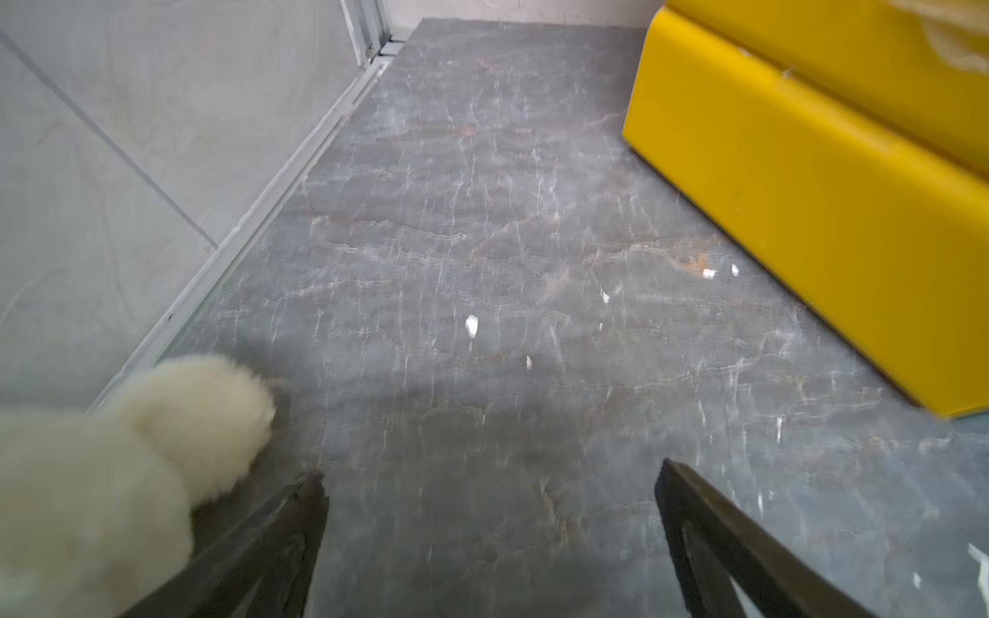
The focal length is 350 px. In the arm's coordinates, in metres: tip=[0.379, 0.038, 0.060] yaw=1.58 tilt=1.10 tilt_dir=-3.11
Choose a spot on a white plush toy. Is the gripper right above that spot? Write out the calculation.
White plush toy: at (106, 469)
Going straight down, the gripper lands at: (500, 513)
Error right in the image: about -0.103 m
Error up in the image: about 0.004 m
Image right, in the arm's axes = (cos(yaw), sin(yaw)) = (cos(1.58), sin(1.58)) = (-0.009, 1.000)
Image up, in the arm's axes = (-sin(yaw), cos(yaw)) = (-1.000, -0.009)
Move = error right * image right + error up * image up = -0.103 * (-0.009, 1.000) + 0.004 * (-1.000, -0.009) = (-0.003, -0.103) m
Target = tip + move = (0.379, 0.038) + (-0.003, -0.103) = (0.376, -0.065) m
Length of the move = sqrt((-0.003)^2 + (-0.103)^2) = 0.103 m
Lined up (within 0.02 m)? 0.103 >= 0.02, so no
